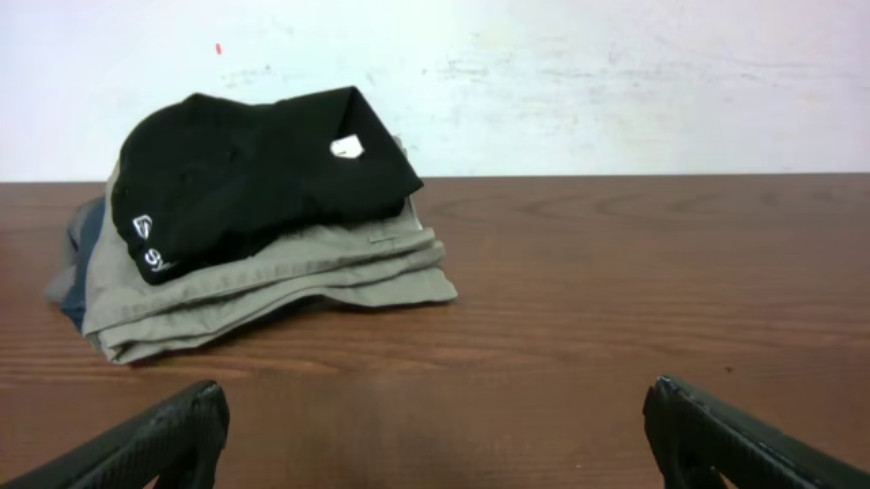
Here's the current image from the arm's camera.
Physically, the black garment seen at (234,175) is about 23.0 centimetres in length.
